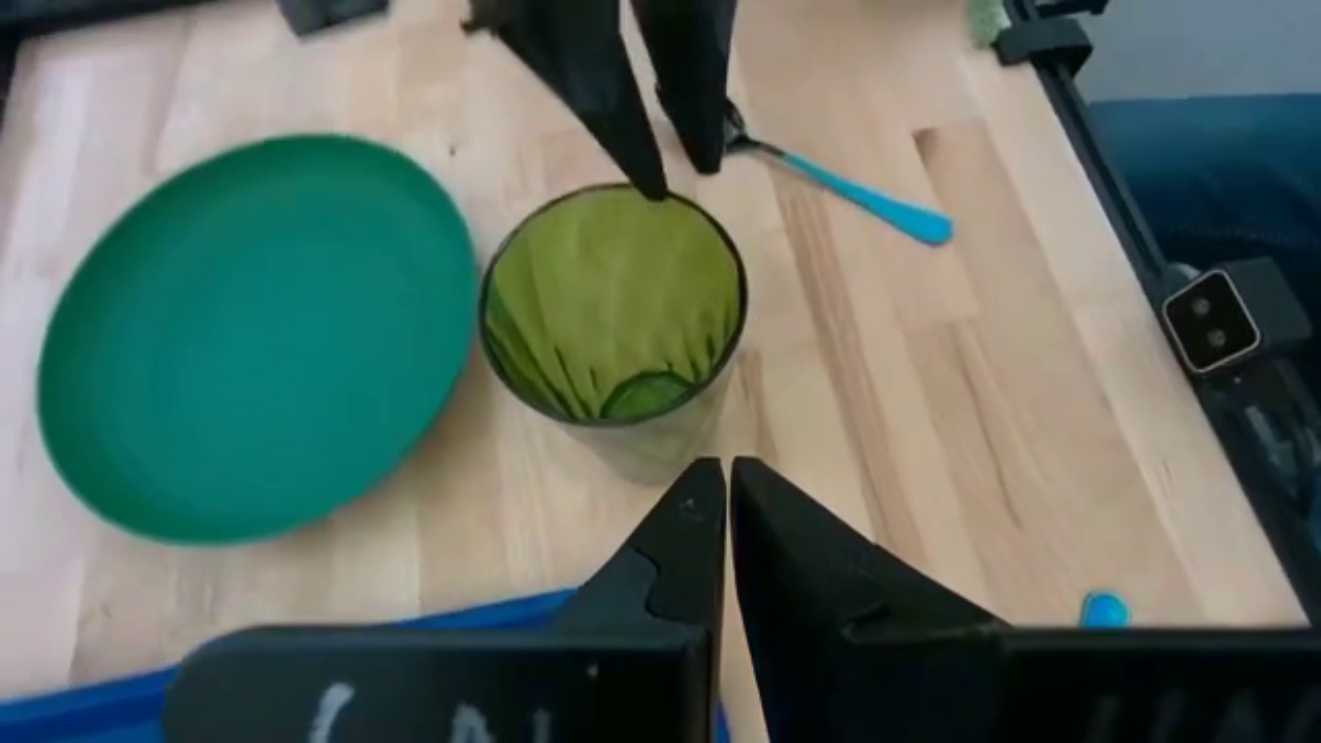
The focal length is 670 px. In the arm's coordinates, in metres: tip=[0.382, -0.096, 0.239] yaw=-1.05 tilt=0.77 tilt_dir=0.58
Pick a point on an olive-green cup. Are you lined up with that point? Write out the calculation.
Olive-green cup: at (616, 277)
Spot straight below the gripper: (722, 617)
Error right in the image ~ -0.037 m
Error up in the image ~ 0.117 m
Image right, in the arm's axes = (cos(yaw), sin(yaw)) = (cos(-1.05), sin(-1.05)) = (0.498, -0.867)
Image up, in the arm's axes = (-sin(yaw), cos(yaw)) = (0.867, 0.498)
Move = error right * image right + error up * image up = -0.037 * (0.498, -0.867) + 0.117 * (0.867, 0.498) = (0.083, 0.090) m
Target = tip + move = (0.382, -0.096) + (0.083, 0.090) = (0.465, -0.006) m
Length of the move = sqrt(0.083**2 + 0.090**2) = 0.122 m
Lined up (within 0.02 m)? 0.122 >= 0.02, so no
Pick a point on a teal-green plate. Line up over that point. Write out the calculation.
Teal-green plate: at (254, 353)
Spot straight below the gripper: (722, 617)
Error right in the image ~ -0.271 m
Error up in the image ~ 0.149 m
Image right, in the arm's axes = (cos(yaw), sin(yaw)) = (cos(-1.05), sin(-1.05)) = (0.498, -0.867)
Image up, in the arm's axes = (-sin(yaw), cos(yaw)) = (0.867, 0.498)
Move = error right * image right + error up * image up = -0.271 * (0.498, -0.867) + 0.149 * (0.867, 0.498) = (-0.006, 0.309) m
Target = tip + move = (0.382, -0.096) + (-0.006, 0.309) = (0.376, 0.213) m
Length of the move = sqrt((-0.006)**2 + 0.309**2) = 0.309 m
Lined up to begin with (within 0.02 m)? 0.309 >= 0.02, so no
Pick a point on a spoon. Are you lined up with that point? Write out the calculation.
Spoon: at (915, 219)
Spot straight below the gripper: (722, 617)
Error right in the image ~ 0.121 m
Error up in the image ~ 0.217 m
Image right, in the arm's axes = (cos(yaw), sin(yaw)) = (cos(-1.05), sin(-1.05)) = (0.498, -0.867)
Image up, in the arm's axes = (-sin(yaw), cos(yaw)) = (0.867, 0.498)
Move = error right * image right + error up * image up = 0.121 * (0.498, -0.867) + 0.217 * (0.867, 0.498) = (0.248, 0.003) m
Target = tip + move = (0.382, -0.096) + (0.248, 0.003) = (0.630, -0.093) m
Length of the move = sqrt(0.248**2 + 0.003**2) = 0.248 m
Lined up (within 0.02 m)? 0.248 >= 0.02, so no
